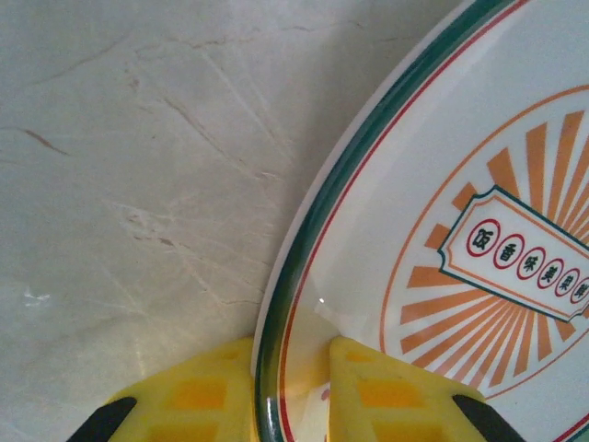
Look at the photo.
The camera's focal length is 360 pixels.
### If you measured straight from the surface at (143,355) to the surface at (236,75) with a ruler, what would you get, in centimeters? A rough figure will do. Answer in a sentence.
A straight line from the surface at (143,355) to the surface at (236,75) would be 6 cm long.

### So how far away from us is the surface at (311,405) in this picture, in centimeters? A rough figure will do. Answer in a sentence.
The surface at (311,405) appears at a camera distance of 9 cm.

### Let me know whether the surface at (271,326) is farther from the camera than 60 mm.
Yes.

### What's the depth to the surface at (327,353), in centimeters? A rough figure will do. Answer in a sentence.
The estimated depth of the surface at (327,353) from the camera is 8 cm.

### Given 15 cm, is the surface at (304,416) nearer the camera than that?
Yes.

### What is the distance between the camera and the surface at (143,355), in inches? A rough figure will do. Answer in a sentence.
The camera sees the surface at (143,355) at a depth of 3 in.

